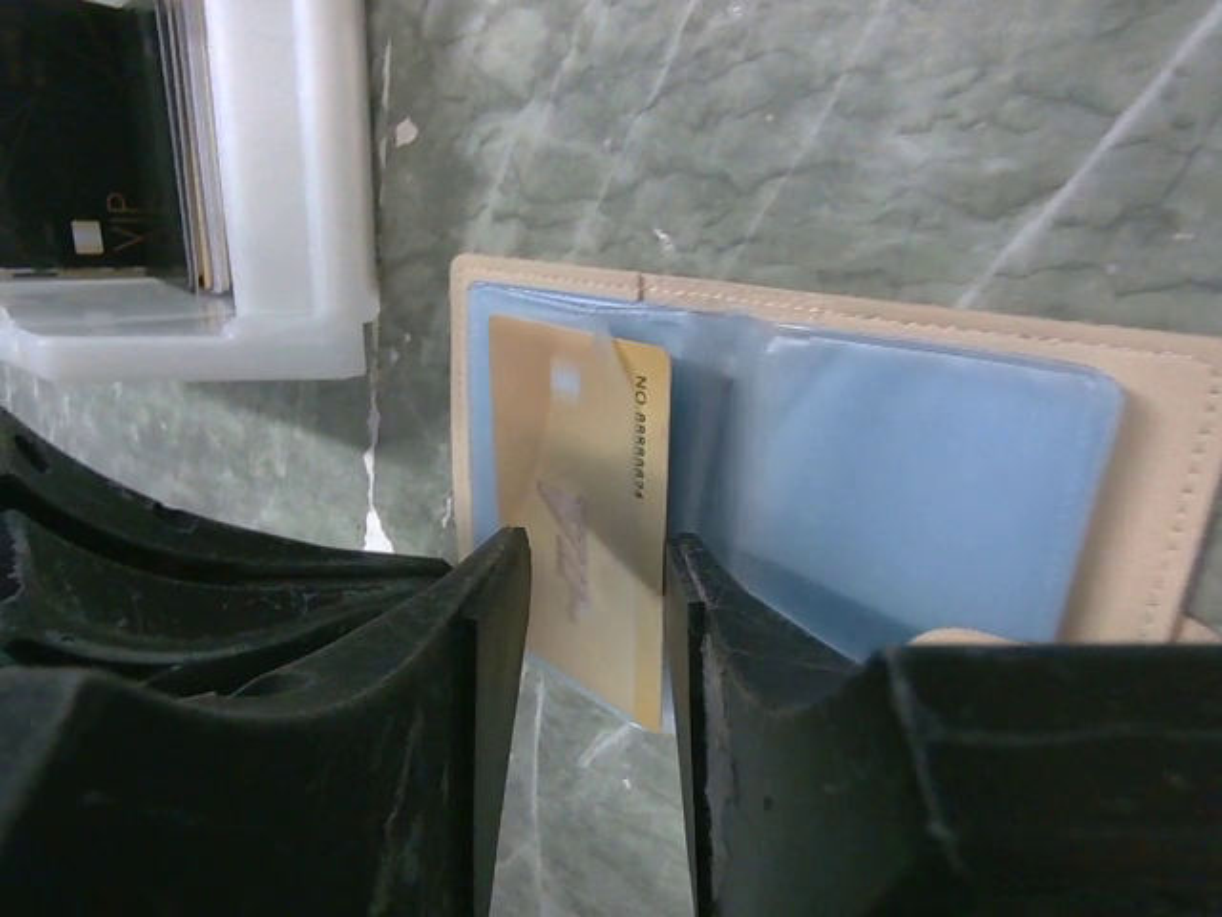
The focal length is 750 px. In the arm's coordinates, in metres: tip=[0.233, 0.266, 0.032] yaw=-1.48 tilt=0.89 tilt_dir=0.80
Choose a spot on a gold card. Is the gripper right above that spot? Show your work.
Gold card: pixel (579, 400)
Going straight down, the gripper lands at: (638, 525)
Gap right in the image ≈ -0.015 m
Gap up in the image ≈ 0.025 m
Image right, in the arm's axes = (cos(yaw), sin(yaw)) = (cos(-1.48), sin(-1.48)) = (0.091, -0.996)
Image up, in the arm's axes = (-sin(yaw), cos(yaw)) = (0.996, 0.091)
Move = gap right × image right + gap up × image up = -0.015 × (0.091, -0.996) + 0.025 × (0.996, 0.091) = (0.024, 0.017) m
Goal = tip + move = (0.233, 0.266) + (0.024, 0.017) = (0.257, 0.283) m
Length of the move = √(0.024² + 0.017²) = 0.029 m
Lined up (within 0.02 m)? 0.029 ≥ 0.02, so no
